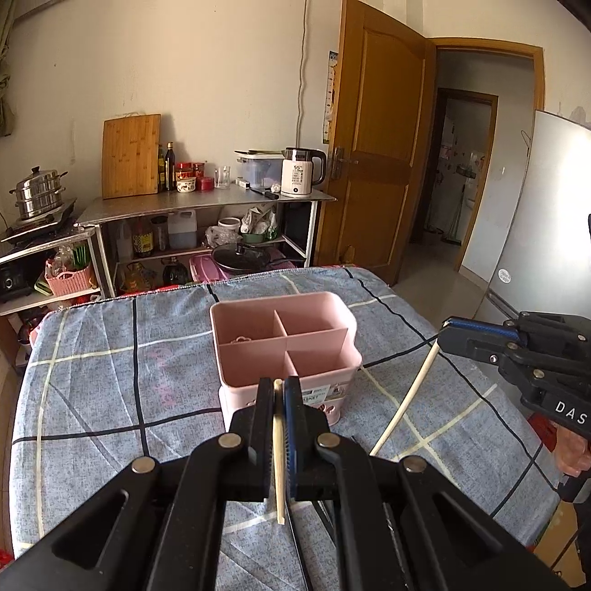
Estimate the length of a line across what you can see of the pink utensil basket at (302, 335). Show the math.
Real size ≈ 15.2 cm
Edges: (218, 368), (360, 355)
Apparent size = √((360 − 218)² + (368 − 355)²) = 143 px
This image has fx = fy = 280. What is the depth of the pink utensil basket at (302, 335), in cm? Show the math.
Depth = focal length × real size / apparent size = 280 × 15.2 / 143 = 29.8 cm
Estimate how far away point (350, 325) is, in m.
0.303
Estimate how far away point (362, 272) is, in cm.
67.2
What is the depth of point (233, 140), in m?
1.337
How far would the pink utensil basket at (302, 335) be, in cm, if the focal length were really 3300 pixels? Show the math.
Depth = focal length × real size / apparent size = 3300 × 15.2 / 143 = 350.8 cm
